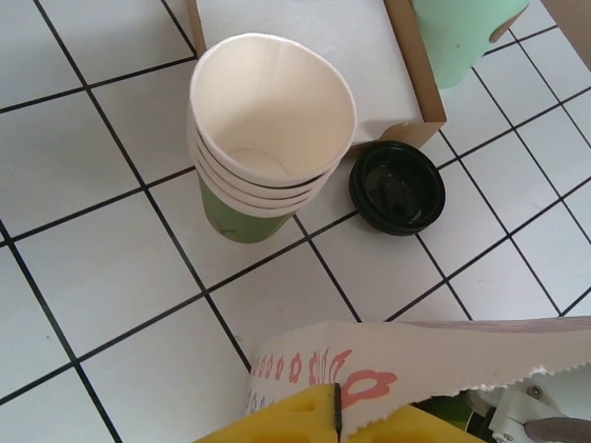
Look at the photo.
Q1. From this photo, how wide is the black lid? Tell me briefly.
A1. 8.6 cm

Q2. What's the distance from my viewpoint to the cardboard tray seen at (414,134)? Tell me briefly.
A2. 39.1 cm.

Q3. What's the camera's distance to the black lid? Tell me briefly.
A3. About 39.4 cm from the camera.

